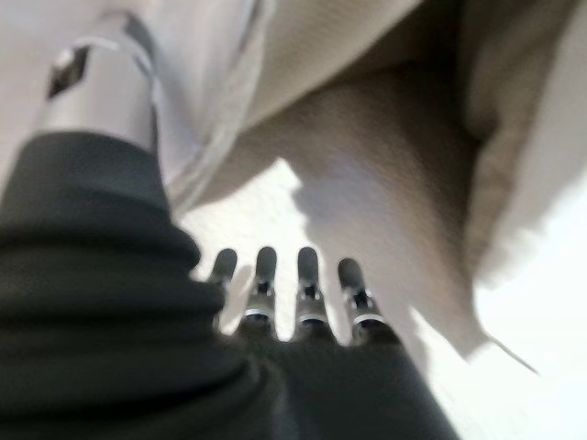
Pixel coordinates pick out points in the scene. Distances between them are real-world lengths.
- distance from pixel (x=301, y=237) to pixel (x=267, y=137)?
- Straight-line distance, pixel (x=301, y=237) to pixel (x=267, y=137): 3.5 in.
- How long would a straight line from pixel (x=359, y=214) to pixel (x=238, y=155) be?
- Measured in 3D, the distance from pixel (x=359, y=214) to pixel (x=238, y=155) is 4.5 in.
- Compute the depth of pixel (x=223, y=219) in camera coordinates.
- Pixel (x=223, y=219) is at a depth of 8.7 in.
- What distance separates pixel (x=313, y=185) from the camera?
- In camera coordinates, pixel (x=313, y=185) has a depth of 9.7 in.
- What's the distance between pixel (x=223, y=219) and pixel (x=284, y=316)?
- The segment joining pixel (x=223, y=219) and pixel (x=284, y=316) has a length of 3.4 in.
- How far back from the lens is pixel (x=301, y=237)?
- Measured from the camera, pixel (x=301, y=237) is 9.2 in away.
- I'd like the distance from the camera to pixel (x=284, y=316).
- In this image, the depth of pixel (x=284, y=316) is roughly 8.4 in.
